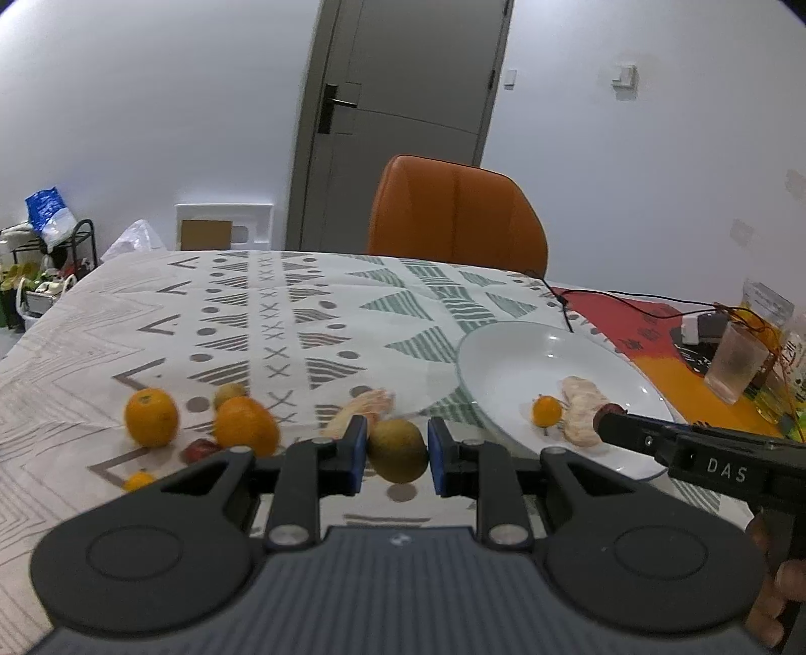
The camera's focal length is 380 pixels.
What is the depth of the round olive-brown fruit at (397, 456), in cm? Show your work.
Real size: about 2.4 cm
Opposite edges: (397, 418), (397, 483)
Size in the image = 483 - 418 = 65 px
Distance from the camera = focal length * real size / size in the image = 380 * 2.4 / 65 = 14.0 cm
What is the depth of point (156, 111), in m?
1.16
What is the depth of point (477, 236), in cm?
88.3
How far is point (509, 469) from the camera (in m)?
0.09
